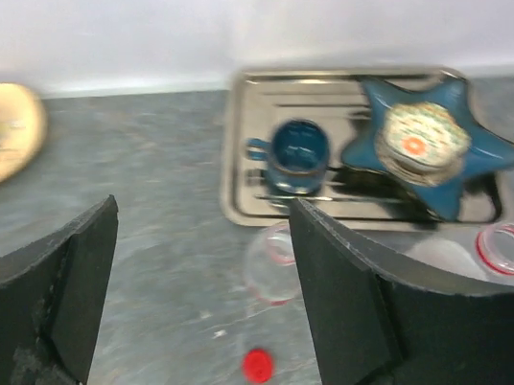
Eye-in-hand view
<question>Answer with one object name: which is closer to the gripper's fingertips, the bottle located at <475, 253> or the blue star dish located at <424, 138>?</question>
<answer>the bottle</answer>
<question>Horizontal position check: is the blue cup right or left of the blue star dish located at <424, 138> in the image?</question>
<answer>left</answer>
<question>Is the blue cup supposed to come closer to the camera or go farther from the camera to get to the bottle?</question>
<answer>closer</answer>
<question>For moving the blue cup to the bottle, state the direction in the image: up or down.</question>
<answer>down</answer>
